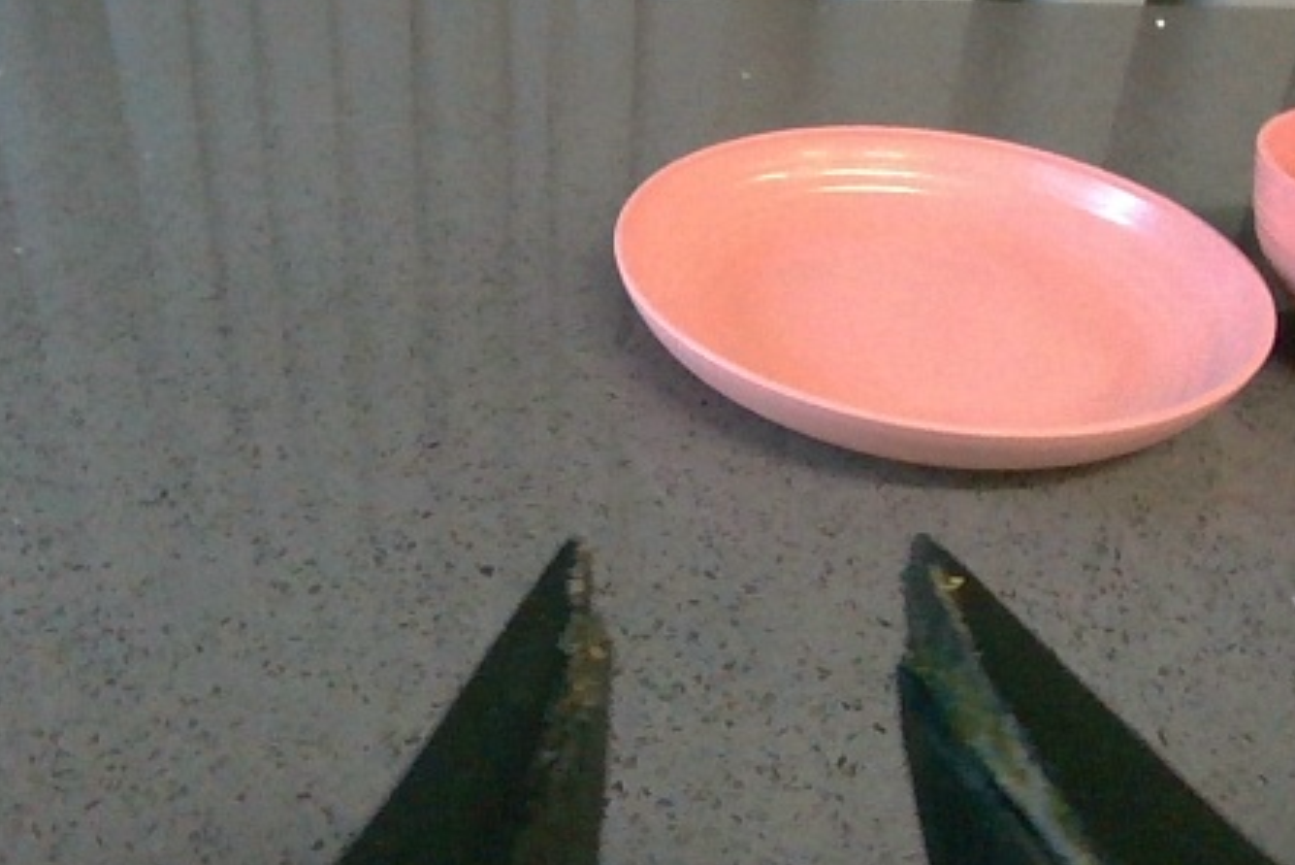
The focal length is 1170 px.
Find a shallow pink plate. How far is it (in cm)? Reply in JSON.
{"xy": [935, 298], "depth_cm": 37.4}
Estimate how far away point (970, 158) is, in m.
0.43
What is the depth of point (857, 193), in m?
0.43
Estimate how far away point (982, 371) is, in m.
0.34
